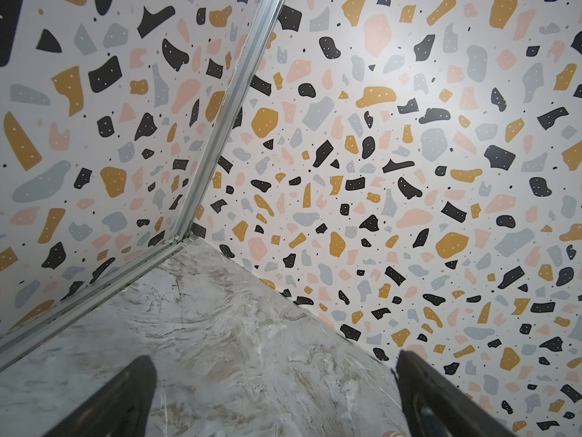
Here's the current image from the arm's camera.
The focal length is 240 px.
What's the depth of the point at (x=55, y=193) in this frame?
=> approximately 28.8 cm
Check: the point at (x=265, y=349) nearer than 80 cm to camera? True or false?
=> true
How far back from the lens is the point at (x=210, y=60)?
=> approximately 43.8 cm
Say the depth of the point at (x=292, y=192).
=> approximately 60.4 cm
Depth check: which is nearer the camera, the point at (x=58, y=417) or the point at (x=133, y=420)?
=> the point at (x=133, y=420)
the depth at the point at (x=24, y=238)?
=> approximately 27.6 cm
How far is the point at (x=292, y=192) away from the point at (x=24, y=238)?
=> approximately 46.9 cm
